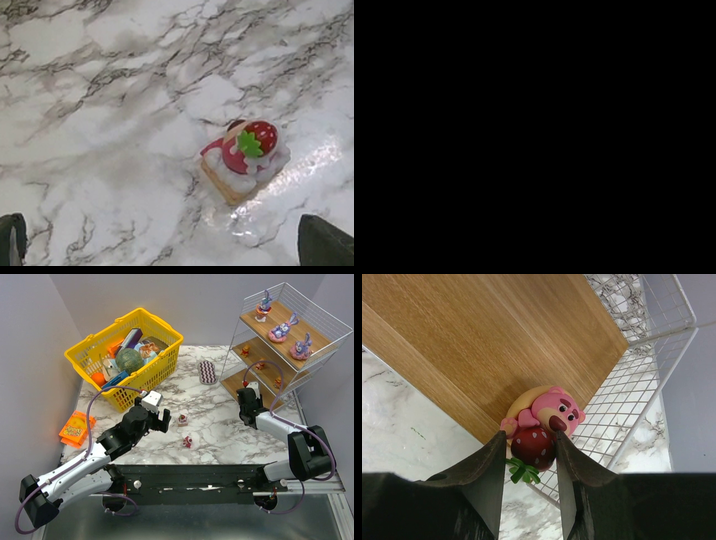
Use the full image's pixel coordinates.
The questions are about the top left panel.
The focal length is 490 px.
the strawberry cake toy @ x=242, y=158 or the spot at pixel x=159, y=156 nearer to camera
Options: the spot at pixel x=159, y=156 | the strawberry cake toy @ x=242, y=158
the strawberry cake toy @ x=242, y=158
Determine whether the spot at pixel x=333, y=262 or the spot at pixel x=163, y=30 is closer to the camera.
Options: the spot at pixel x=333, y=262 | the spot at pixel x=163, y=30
the spot at pixel x=333, y=262
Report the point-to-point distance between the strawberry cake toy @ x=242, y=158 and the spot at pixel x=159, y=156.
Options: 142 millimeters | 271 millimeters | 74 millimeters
74 millimeters
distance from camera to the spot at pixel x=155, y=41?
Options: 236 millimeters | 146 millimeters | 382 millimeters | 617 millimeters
382 millimeters
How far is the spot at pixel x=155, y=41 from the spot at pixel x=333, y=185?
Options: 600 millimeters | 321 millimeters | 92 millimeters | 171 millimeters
171 millimeters
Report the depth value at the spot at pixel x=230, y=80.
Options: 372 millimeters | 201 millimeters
372 millimeters
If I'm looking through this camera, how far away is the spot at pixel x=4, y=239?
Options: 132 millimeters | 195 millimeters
132 millimeters
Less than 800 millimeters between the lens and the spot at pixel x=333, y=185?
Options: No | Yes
Yes
